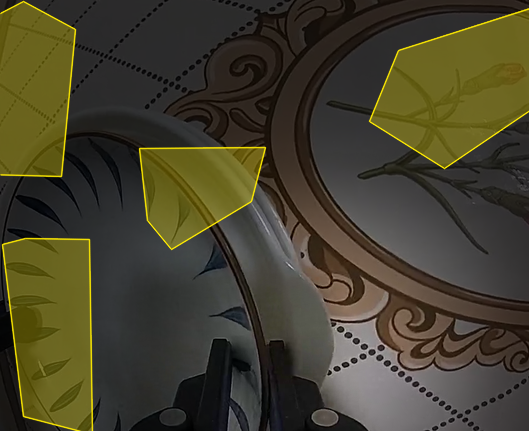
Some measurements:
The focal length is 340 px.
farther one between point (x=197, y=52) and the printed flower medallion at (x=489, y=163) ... point (x=197, y=52)
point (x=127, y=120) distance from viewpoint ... 127 mm
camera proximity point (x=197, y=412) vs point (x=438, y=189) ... point (x=197, y=412)
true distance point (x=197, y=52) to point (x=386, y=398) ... 205 mm
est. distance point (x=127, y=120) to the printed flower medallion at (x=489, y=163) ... 156 mm
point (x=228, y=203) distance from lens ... 117 mm
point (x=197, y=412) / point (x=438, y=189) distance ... 129 mm
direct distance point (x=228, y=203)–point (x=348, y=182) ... 61 mm
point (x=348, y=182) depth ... 151 mm
